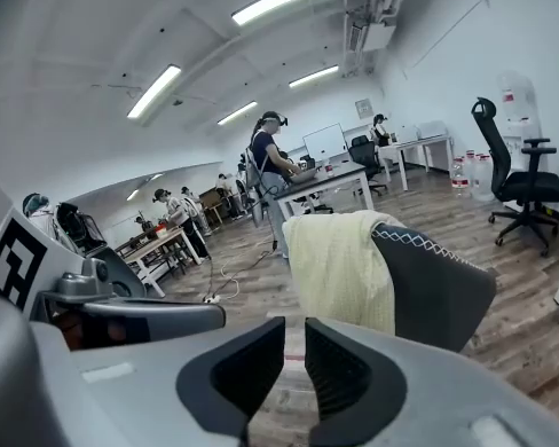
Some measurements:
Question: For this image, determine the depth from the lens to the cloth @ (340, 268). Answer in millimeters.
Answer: Looks like 196 millimeters.

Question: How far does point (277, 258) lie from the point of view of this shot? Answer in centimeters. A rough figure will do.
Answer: The camera is 199 centimeters from point (277, 258).

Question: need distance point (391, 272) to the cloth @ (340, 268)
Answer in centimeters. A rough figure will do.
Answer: About 6 centimeters.

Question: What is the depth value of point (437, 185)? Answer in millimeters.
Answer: Looks like 2023 millimeters.

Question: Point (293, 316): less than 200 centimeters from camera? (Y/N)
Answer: Y

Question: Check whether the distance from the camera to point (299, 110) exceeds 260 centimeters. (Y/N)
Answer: Y

